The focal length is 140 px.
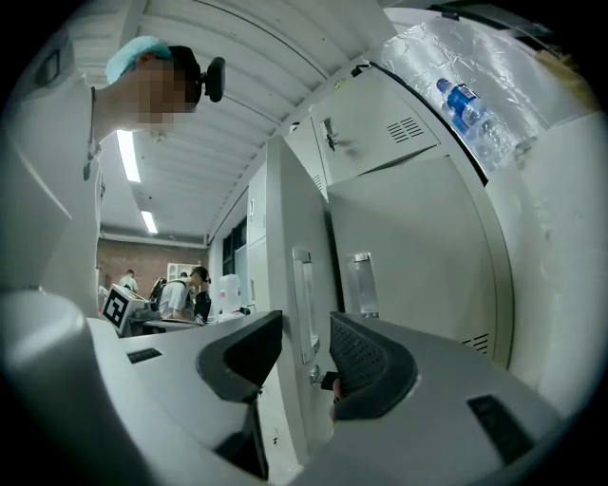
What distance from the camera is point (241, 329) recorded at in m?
0.07

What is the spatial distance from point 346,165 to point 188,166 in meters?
2.49

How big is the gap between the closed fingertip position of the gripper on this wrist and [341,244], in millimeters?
163

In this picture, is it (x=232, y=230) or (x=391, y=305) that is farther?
(x=232, y=230)

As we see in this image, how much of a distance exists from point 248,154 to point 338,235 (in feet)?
7.00

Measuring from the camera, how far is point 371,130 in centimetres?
28.5

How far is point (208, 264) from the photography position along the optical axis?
4.15 meters

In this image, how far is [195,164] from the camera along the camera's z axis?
5.521 feet

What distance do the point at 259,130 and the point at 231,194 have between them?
57.74 inches

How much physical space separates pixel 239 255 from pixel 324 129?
3.10 m

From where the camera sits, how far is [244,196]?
89.97 inches

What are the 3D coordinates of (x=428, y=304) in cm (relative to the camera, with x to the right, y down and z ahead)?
(19.4, 9.6, 17.2)

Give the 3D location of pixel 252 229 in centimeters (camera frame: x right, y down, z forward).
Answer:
(-28.2, -7.2, 75.0)

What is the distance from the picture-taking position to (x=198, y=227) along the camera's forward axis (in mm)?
3636

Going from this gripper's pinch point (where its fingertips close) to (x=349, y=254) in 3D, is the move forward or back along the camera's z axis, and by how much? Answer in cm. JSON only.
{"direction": "forward", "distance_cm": 13.1}

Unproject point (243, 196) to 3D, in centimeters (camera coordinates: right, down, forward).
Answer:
(-103.0, -79.4, 227.3)

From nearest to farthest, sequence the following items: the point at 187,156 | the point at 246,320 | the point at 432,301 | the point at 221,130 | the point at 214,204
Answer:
the point at 246,320 → the point at 432,301 → the point at 221,130 → the point at 187,156 → the point at 214,204

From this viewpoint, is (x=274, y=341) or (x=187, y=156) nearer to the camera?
(x=274, y=341)

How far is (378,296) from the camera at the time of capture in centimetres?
20.7

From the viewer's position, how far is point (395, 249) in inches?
8.24

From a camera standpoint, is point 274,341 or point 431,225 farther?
point 431,225

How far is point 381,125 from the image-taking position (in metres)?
0.27

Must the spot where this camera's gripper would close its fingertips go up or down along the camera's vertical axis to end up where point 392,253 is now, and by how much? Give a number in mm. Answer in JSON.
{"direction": "up", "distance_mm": 35}

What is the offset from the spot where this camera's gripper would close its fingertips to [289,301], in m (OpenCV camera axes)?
(-0.005, -0.005, 0.006)

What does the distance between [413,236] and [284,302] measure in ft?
0.72

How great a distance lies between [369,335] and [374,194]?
23.3cm

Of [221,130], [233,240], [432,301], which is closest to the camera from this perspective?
[432,301]
